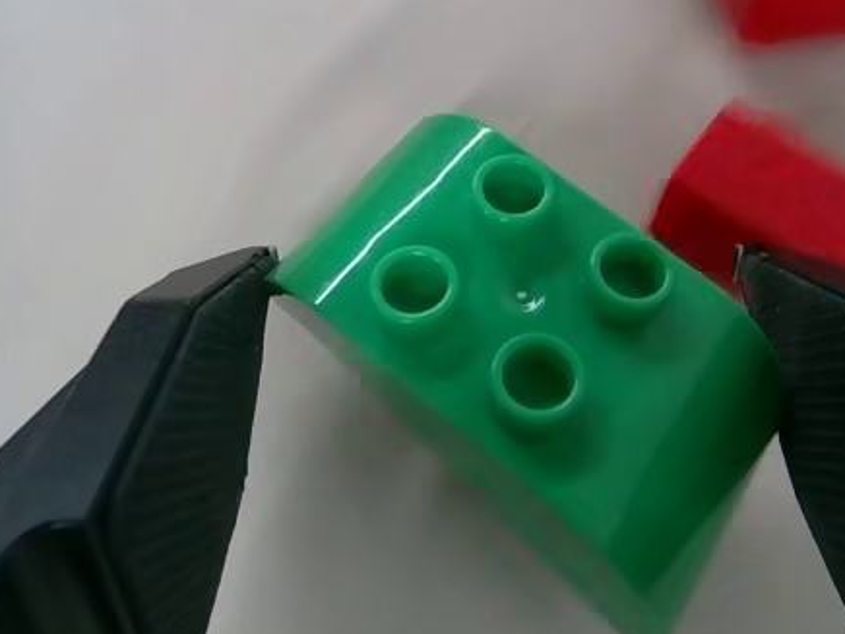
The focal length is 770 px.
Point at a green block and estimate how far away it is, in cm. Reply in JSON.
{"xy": [586, 379], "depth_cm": 8.2}
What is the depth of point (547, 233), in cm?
9.2
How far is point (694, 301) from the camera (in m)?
0.09
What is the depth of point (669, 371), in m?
0.08
